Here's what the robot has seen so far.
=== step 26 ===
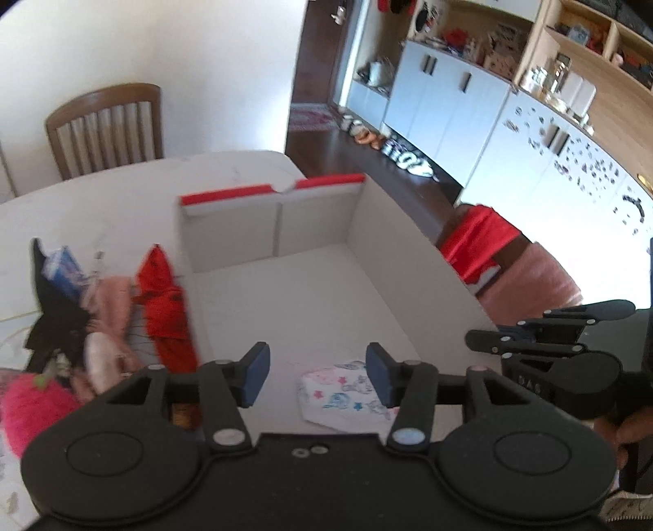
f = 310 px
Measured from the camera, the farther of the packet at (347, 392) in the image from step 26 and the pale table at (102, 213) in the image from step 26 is the pale table.
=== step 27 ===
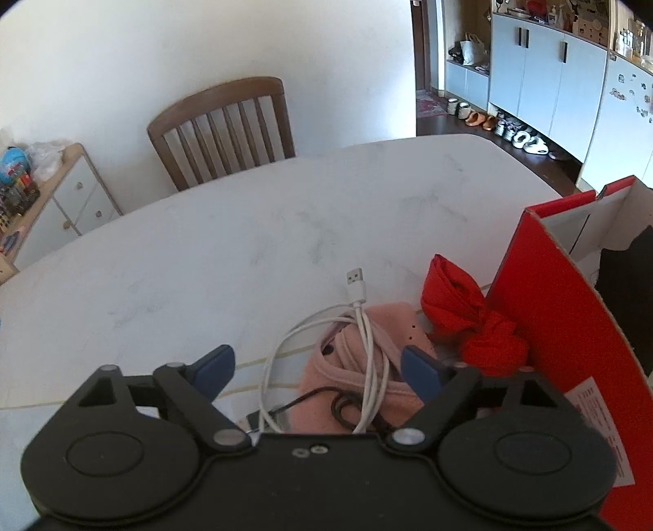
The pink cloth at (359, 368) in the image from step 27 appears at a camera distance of 196 mm.
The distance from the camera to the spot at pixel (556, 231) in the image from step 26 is 1263 mm.
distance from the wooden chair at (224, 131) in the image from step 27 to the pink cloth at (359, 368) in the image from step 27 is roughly 951 mm
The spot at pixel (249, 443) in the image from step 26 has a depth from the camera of 58 mm.
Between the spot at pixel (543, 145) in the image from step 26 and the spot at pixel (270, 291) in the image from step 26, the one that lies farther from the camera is the spot at pixel (543, 145) in the image from step 26.
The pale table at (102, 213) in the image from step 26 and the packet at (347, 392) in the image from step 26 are 426 mm apart.
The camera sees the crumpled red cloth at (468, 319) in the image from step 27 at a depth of 195 mm.
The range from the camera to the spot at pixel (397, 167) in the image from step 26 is 2156 mm.
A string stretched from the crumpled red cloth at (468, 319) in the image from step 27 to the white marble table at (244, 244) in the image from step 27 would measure 237 mm.
